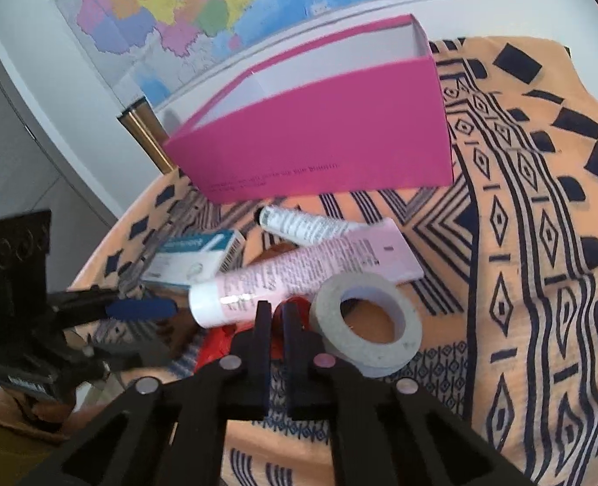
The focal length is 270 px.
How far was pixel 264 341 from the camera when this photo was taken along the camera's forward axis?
9.0cm

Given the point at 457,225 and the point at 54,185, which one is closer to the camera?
the point at 457,225

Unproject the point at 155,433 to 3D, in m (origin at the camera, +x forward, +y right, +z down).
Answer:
(0.048, -0.035, 0.049)

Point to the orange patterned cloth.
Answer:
(525, 273)

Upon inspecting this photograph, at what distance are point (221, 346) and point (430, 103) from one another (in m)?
0.207

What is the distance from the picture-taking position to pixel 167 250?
0.278 meters

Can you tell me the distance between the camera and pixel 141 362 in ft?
0.399

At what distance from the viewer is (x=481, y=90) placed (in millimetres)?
255

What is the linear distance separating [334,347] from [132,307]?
160 mm

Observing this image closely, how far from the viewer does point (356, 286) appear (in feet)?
0.439

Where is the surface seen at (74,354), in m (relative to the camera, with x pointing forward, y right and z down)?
(0.100, -0.123, 0.063)

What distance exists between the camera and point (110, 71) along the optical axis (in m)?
0.527

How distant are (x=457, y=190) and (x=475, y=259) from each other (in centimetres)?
6.8

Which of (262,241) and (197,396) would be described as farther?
(262,241)

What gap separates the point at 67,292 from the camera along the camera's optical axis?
0.170 meters

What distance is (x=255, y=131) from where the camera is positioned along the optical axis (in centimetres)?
21.4

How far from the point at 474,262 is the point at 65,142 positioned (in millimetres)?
1680

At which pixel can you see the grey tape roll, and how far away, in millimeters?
(367, 318), 148 millimeters
